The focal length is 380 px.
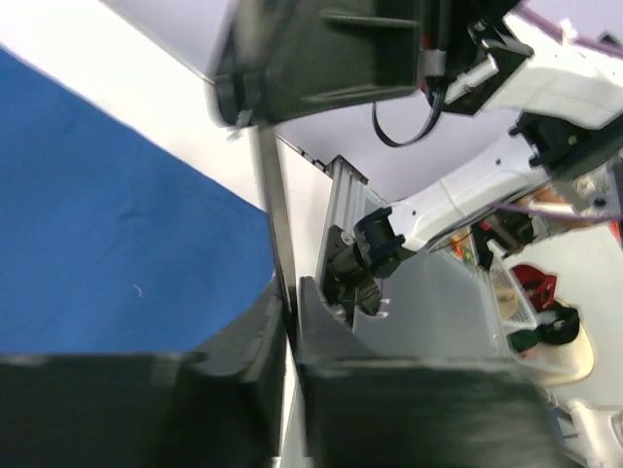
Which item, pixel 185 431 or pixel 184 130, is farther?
pixel 184 130

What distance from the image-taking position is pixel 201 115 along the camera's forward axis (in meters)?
0.630

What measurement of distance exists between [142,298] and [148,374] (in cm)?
41.3

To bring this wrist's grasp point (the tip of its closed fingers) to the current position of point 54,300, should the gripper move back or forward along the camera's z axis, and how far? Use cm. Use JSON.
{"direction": "forward", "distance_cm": 20.4}

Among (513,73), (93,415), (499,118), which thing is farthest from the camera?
(499,118)

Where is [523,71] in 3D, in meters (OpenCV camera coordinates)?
(0.157, -0.122, 0.278)

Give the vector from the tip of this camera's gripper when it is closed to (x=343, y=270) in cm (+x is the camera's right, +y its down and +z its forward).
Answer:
(5.9, 3.4, 46.3)

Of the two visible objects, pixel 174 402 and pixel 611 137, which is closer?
pixel 174 402

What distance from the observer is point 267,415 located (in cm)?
6.6

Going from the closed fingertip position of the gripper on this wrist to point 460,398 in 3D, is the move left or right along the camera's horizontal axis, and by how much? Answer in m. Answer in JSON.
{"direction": "right", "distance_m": 0.017}

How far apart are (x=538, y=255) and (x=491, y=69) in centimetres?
193.6

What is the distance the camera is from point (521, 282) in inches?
55.39

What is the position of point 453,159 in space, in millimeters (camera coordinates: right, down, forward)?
(305, -167, 810)

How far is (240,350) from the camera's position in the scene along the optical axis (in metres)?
0.078

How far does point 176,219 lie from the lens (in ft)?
1.596

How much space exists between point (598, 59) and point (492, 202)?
183 millimetres

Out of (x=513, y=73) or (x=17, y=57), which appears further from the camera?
(x=17, y=57)

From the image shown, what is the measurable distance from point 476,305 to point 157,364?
39.53 inches

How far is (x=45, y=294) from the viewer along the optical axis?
1.151 feet

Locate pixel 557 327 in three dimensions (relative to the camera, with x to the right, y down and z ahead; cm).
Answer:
(84.5, 30.2, 129.1)

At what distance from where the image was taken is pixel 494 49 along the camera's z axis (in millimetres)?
246

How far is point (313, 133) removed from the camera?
0.818 meters

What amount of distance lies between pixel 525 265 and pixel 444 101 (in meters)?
1.458

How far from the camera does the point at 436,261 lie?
910mm

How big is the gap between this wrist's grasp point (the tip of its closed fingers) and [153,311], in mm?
311

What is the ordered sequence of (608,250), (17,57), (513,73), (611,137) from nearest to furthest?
(513,73)
(611,137)
(17,57)
(608,250)

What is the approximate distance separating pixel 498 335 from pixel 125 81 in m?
0.944
